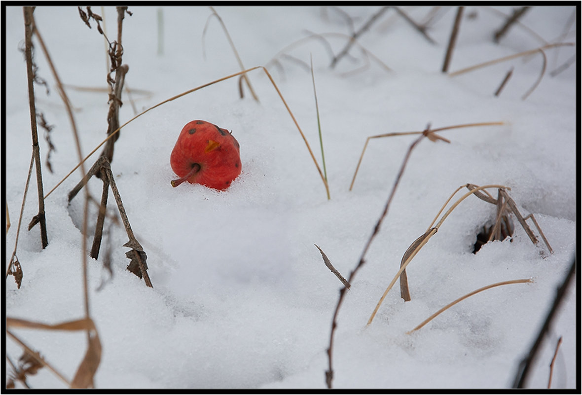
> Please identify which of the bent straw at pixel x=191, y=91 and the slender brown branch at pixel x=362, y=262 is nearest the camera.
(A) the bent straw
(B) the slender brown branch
B
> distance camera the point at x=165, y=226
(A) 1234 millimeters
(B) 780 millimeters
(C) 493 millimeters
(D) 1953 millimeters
C
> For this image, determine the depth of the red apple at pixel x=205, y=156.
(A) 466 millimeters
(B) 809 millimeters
A
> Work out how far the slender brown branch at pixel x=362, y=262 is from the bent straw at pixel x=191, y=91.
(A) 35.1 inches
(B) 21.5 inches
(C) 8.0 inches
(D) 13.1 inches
C
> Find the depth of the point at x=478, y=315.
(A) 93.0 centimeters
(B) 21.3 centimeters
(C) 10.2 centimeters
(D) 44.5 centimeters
D
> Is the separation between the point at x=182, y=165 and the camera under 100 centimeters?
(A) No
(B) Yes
B
